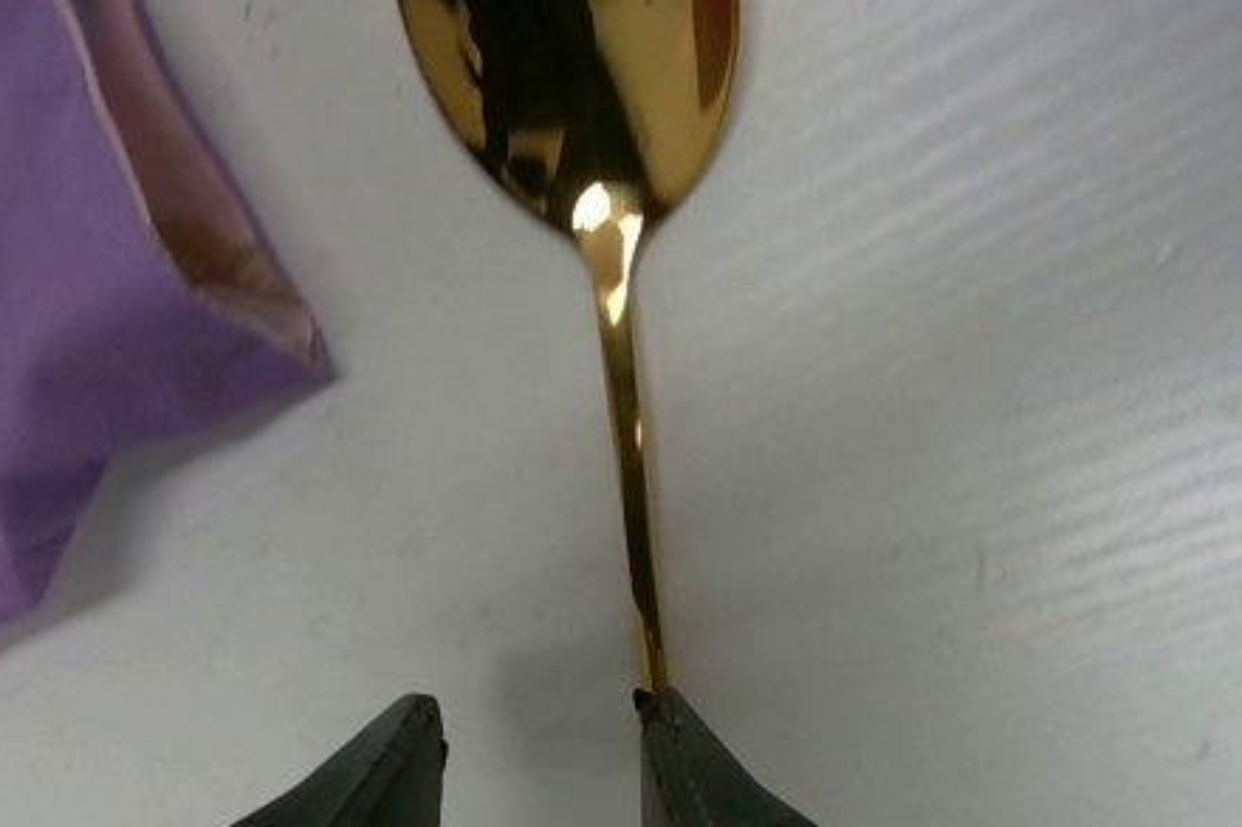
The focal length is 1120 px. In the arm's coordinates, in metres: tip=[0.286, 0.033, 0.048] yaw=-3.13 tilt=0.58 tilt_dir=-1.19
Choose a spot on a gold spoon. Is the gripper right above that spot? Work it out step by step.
Gold spoon: pixel (616, 165)
Spot straight below the gripper: (579, 644)
Offset right in the picture: about 0.007 m
Offset up in the picture: about 0.069 m
Picture right, in the arm's axes = (cos(yaw), sin(yaw)) = (cos(-3.13), sin(-3.13)) = (-1.000, -0.012)
Picture up, in the arm's axes = (-sin(yaw), cos(yaw)) = (0.012, -1.000)
Move = offset right * picture right + offset up * picture up = 0.007 * (-1.000, -0.012) + 0.069 * (0.012, -1.000) = (-0.006, -0.069) m
Target = tip + move = (0.286, 0.033) + (-0.006, -0.069) = (0.280, -0.036) m
Length of the move = sqrt((-0.006)^2 + (-0.069)^2) = 0.069 m
Lined up (within 0.02 m)? 0.069 >= 0.02, so no
